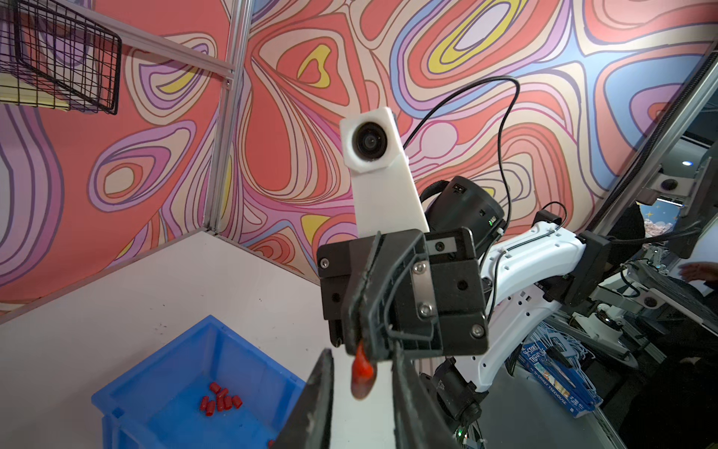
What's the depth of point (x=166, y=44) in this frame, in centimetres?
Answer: 50.3
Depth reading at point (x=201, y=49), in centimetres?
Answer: 59.8
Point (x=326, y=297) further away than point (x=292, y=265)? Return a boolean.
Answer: false
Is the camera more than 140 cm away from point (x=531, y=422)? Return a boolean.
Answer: false
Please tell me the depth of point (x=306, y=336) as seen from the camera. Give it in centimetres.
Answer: 59.0
